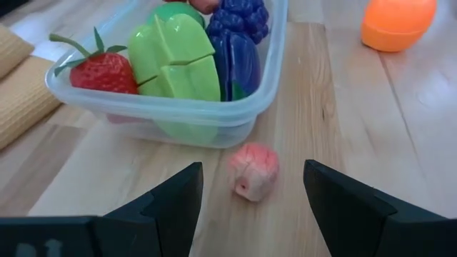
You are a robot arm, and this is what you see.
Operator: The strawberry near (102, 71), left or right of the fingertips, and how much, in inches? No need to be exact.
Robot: Best guess: 3in to the left.
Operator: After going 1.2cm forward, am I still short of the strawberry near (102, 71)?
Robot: Yes.
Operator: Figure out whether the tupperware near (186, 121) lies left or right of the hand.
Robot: Hmm, left.
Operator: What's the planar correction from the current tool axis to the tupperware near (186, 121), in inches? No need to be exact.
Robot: It's 1in to the left and 1in up in the gripper's frame.
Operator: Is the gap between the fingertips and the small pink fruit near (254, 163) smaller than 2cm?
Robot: Yes.
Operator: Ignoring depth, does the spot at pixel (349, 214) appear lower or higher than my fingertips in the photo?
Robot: The spot at pixel (349, 214) is lower in the photo.
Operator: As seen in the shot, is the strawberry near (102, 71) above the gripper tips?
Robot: Yes.
